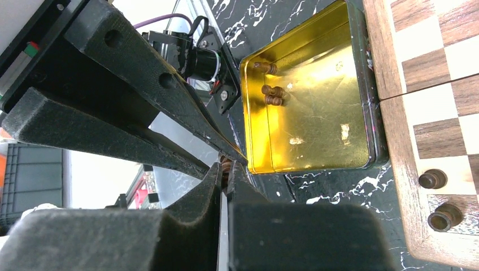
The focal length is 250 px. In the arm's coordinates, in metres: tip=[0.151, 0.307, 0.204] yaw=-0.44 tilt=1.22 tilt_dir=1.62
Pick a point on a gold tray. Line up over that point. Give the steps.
Gold tray: at (307, 135)
Spot straight below the gripper: (344, 164)
Error right in the image ≈ -0.076 m
Error up in the image ≈ 0.038 m
Image right, in the arm's axes = (cos(yaw), sin(yaw)) = (cos(-0.44), sin(-0.44)) = (0.905, -0.426)
Image up, in the arm's axes = (-sin(yaw), cos(yaw)) = (0.426, 0.905)
Move = error right × image right + error up × image up = -0.076 × (0.905, -0.426) + 0.038 × (0.426, 0.905) = (-0.053, 0.067) m
Target = tip + move = (0.151, 0.307) + (-0.053, 0.067) = (0.098, 0.374) m
Length of the move = √((-0.053)² + 0.067²) = 0.085 m
Already lined up (within 0.02 m)? 0.085 ≥ 0.02, so no
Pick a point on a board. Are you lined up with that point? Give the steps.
Board: at (423, 31)
Spot straight below the gripper: (344, 164)
Error right in the image ≈ 0.066 m
Error up in the image ≈ 0.114 m
Image right, in the arm's axes = (cos(yaw), sin(yaw)) = (cos(-0.44), sin(-0.44)) = (0.905, -0.426)
Image up, in the arm's axes = (-sin(yaw), cos(yaw)) = (0.426, 0.905)
Move = error right × image right + error up × image up = 0.066 × (0.905, -0.426) + 0.114 × (0.426, 0.905) = (0.108, 0.075) m
Target = tip + move = (0.151, 0.307) + (0.108, 0.075) = (0.259, 0.382) m
Length of the move = √(0.108² + 0.075²) = 0.131 m
Lined up (within 0.02 m)? 0.131 ≥ 0.02, so no
